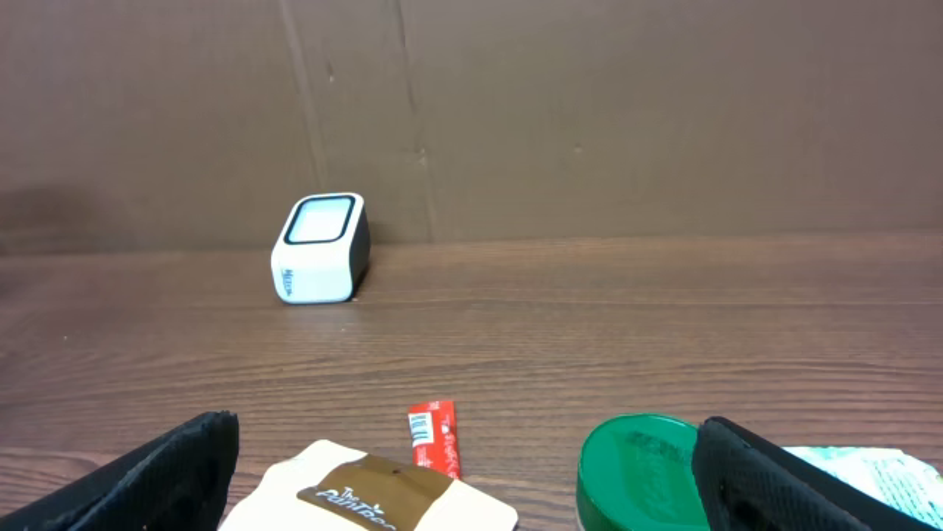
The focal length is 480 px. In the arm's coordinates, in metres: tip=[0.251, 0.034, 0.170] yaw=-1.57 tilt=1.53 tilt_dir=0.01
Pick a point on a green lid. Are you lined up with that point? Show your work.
Green lid: at (637, 488)
Spot straight below the gripper: below the image
Offset right in the image: about 0.058 m
Offset up in the image: about 0.060 m
Image right, in the arm's axes = (cos(yaw), sin(yaw)) = (cos(-1.57), sin(-1.57)) = (0.001, -1.000)
Image up, in the arm's axes = (-sin(yaw), cos(yaw)) = (1.000, 0.001)
Move = offset right * image right + offset up * image up = 0.058 * (0.001, -1.000) + 0.060 * (1.000, 0.001) = (0.060, -0.058) m
New position = tip + move = (0.251, 0.034) + (0.060, -0.058) = (0.311, -0.024) m
Distance to move = sqrt(0.060^2 + (-0.058)^2) = 0.083 m
Lined up (within 0.02 m)? 0.083 >= 0.02, so no
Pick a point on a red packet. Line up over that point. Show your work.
Red packet: at (433, 425)
Spot straight below the gripper: below the image
Offset right in the image: about -0.043 m
Offset up in the image: about 0.179 m
Image right, in the arm's axes = (cos(yaw), sin(yaw)) = (cos(-1.57), sin(-1.57)) = (0.001, -1.000)
Image up, in the arm's axes = (-sin(yaw), cos(yaw)) = (1.000, 0.001)
Move = offset right * image right + offset up * image up = -0.043 * (0.001, -1.000) + 0.179 * (1.000, 0.001) = (0.179, 0.043) m
New position = tip + move = (0.251, 0.034) + (0.179, 0.043) = (0.430, 0.077) m
Distance to move = sqrt(0.179^2 + 0.043^2) = 0.184 m
Already lined up (within 0.02 m)? 0.184 >= 0.02, so no
